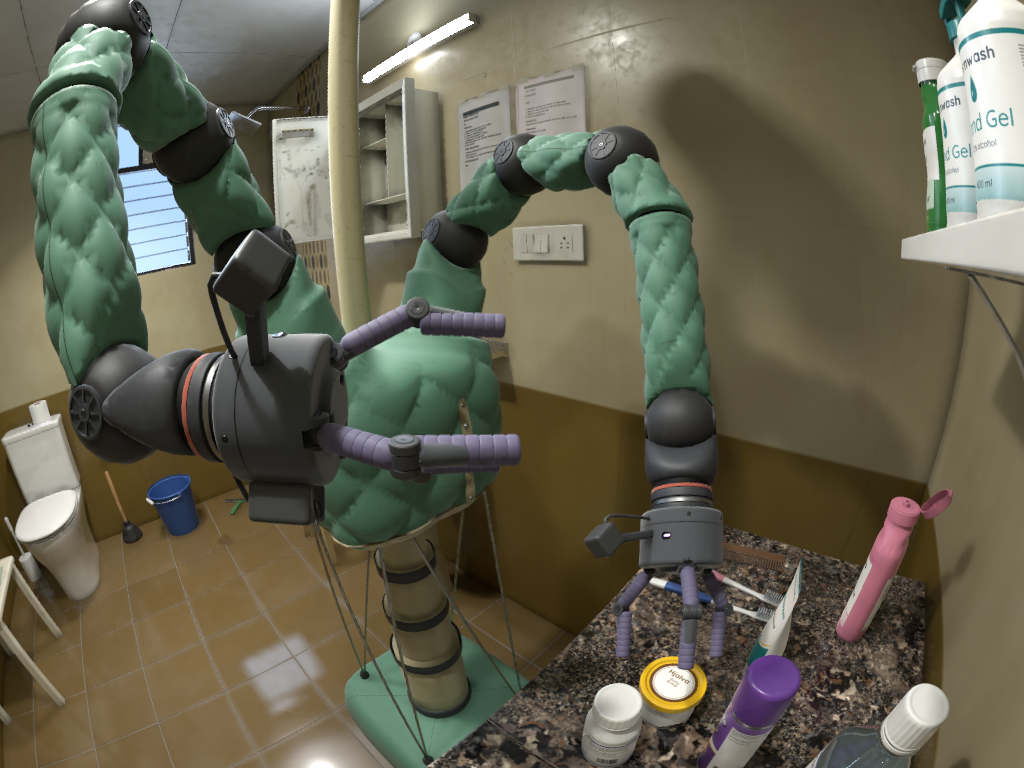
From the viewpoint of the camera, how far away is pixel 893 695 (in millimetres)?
297

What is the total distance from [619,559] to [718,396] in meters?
0.579

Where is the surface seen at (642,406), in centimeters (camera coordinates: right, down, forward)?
(30.7, 5.3, 102.9)

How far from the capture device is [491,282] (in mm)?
1256

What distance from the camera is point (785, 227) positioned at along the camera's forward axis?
701 mm

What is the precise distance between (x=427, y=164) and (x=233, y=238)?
906mm

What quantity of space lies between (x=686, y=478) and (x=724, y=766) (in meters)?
0.285

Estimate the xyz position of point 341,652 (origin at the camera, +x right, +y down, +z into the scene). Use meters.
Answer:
(-0.613, 0.965, 1.343)

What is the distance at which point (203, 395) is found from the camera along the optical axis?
19.6cm

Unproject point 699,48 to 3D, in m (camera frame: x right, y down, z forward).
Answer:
(0.381, -0.682, 0.683)

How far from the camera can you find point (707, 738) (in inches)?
13.00

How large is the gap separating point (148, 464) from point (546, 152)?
267.7cm

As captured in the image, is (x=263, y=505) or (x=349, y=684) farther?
(x=349, y=684)

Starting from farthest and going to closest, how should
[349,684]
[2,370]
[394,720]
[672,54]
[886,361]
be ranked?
[2,370] → [349,684] → [394,720] → [672,54] → [886,361]

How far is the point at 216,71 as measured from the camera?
57.71 inches

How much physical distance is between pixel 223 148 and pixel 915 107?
1057mm

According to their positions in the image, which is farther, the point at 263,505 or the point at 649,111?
the point at 649,111

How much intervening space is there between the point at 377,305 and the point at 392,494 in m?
1.252

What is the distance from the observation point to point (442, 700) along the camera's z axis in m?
0.919

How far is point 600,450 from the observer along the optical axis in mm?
1148

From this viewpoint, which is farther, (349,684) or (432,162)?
(432,162)

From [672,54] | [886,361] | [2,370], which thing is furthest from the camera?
[2,370]

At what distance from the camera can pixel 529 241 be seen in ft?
3.625
